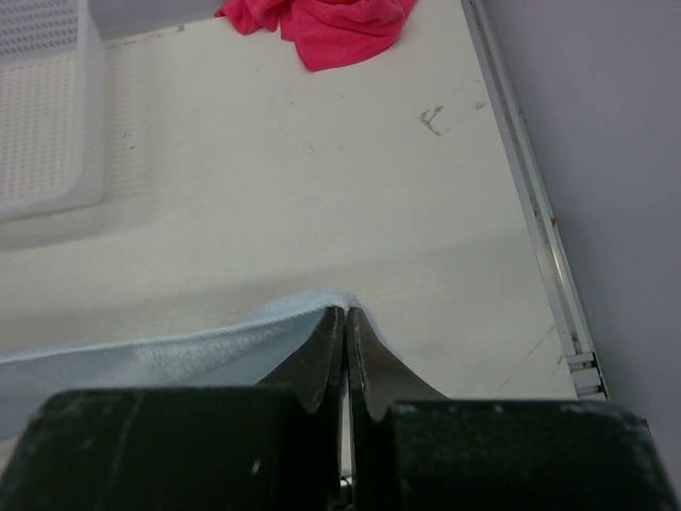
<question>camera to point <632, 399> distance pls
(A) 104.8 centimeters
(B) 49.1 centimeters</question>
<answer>B</answer>
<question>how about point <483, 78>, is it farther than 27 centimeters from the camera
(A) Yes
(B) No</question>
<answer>A</answer>
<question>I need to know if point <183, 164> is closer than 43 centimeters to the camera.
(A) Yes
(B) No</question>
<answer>B</answer>
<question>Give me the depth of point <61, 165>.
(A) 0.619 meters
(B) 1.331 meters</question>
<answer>A</answer>
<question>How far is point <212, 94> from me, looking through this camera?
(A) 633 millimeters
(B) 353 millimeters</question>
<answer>A</answer>
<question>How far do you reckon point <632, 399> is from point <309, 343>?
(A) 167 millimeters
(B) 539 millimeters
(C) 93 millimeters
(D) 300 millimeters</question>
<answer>B</answer>
